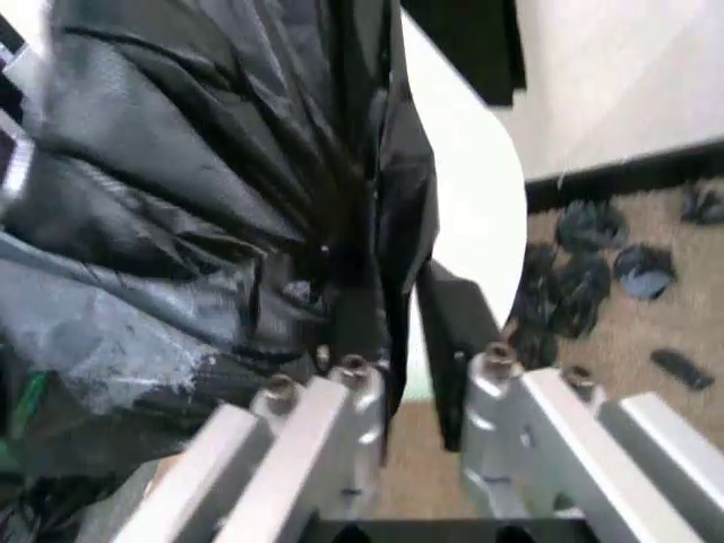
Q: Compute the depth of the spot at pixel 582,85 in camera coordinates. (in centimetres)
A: Somewhere near 42.8 cm.
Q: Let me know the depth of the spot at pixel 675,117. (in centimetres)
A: The depth is 42.1 cm.
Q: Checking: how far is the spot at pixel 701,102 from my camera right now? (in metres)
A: It's roughly 0.405 m from the lens.
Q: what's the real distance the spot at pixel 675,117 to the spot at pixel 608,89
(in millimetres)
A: Somewhere around 82 mm.
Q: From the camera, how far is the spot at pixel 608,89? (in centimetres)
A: Around 42.4 cm.
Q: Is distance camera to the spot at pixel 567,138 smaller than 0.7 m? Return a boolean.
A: true
